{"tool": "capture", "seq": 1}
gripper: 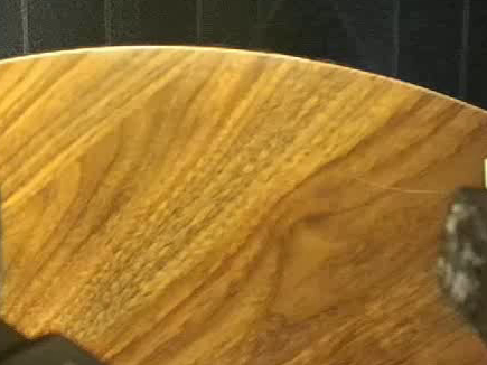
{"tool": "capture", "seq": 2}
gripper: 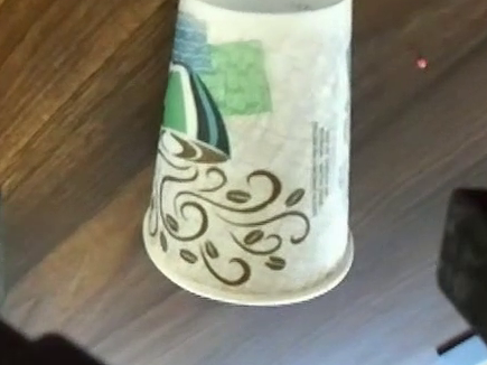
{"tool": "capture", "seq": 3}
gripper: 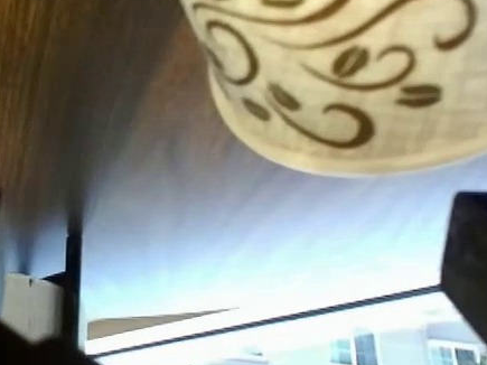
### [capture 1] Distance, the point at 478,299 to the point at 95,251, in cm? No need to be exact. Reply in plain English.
Measured in 3D, the distance from the point at 478,299 to the point at 95,251 is 25 centimetres.

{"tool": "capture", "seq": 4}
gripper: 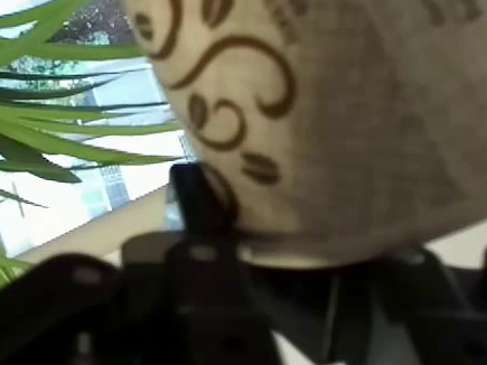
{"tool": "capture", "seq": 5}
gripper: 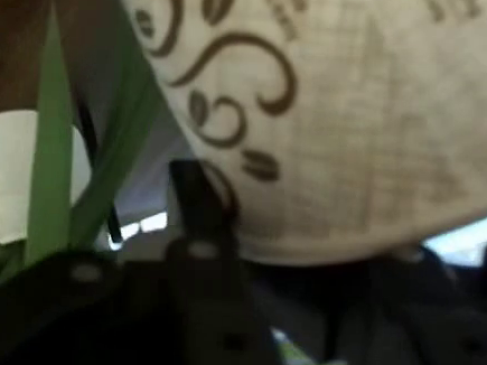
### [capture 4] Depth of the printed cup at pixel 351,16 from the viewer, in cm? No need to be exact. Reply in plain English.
The printed cup at pixel 351,16 sits 12 centimetres from the camera.

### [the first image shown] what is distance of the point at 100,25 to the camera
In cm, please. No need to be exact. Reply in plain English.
The distance from the camera to the point at 100,25 comes out to 124 centimetres.

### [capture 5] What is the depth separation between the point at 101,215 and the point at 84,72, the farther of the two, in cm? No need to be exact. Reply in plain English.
The depth of the point at 84,72 exceeds that of the point at 101,215 by 14 centimetres.

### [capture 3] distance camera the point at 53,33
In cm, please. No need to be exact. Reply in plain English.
From where the picture was taken, the point at 53,33 is about 26 centimetres away.

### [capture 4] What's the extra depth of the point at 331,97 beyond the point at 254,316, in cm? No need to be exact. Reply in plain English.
The distance from the camera to the point at 331,97 exceeds that to the point at 254,316 by 2 centimetres.

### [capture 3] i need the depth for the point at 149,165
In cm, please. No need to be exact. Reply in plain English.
The point at 149,165 appears at a camera distance of 34 centimetres.

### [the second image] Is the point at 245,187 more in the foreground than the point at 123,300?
yes

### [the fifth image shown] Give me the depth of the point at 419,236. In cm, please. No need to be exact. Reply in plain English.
The scene depth at the point at 419,236 is 13 centimetres.

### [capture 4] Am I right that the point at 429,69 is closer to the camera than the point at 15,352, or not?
no

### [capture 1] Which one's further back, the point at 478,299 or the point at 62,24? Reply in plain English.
Of the two, the point at 478,299 and the point at 62,24, the farther is the point at 62,24.

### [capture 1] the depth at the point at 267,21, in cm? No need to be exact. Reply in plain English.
Seen from the camera, the point at 267,21 lies at a depth of 125 centimetres.

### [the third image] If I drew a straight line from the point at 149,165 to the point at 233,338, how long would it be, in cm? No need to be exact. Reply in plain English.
Measured point to point, the point at 149,165 and the point at 233,338 are 73 centimetres apart.

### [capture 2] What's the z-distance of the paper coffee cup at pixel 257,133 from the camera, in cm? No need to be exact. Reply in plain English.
The paper coffee cup at pixel 257,133 is at a depth of 30 centimetres.

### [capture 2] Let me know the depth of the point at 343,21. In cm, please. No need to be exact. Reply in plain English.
The point at 343,21 has a depth from the camera of 30 centimetres.

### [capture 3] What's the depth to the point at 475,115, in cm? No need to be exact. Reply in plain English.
The distance from the camera to the point at 475,115 comes out to 16 centimetres.

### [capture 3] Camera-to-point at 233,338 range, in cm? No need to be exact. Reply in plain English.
The point at 233,338 lies at roughly 105 centimetres from the camera.

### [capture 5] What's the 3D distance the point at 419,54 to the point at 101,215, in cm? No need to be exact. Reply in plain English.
The Euclidean distance from the point at 419,54 to the point at 101,215 measures 29 centimetres.

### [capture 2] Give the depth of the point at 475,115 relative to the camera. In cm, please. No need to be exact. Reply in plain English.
The picture puts the point at 475,115 at a depth of 40 centimetres.

